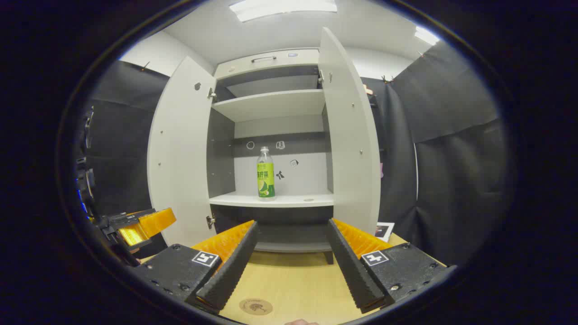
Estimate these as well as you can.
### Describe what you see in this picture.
A fisheye view shows an open white and grey cabinet with a green-labelled bottle on one of its shelves, black curtains on both sides, and gripper jaws with orange parts in the foreground.

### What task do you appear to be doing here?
You seem to be picking up a bottle from an open cabinet or placing it there.

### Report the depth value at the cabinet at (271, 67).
Its depth is about 0.476 m.

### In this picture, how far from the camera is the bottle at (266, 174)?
Around 0.518 m.

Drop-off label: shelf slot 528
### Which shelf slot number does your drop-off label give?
Slot 528

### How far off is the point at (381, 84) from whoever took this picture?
Estimated at 0.880 m.

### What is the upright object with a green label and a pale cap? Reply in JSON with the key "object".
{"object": "bottle"}

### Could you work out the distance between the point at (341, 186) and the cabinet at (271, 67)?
I'd say 0.584 m.

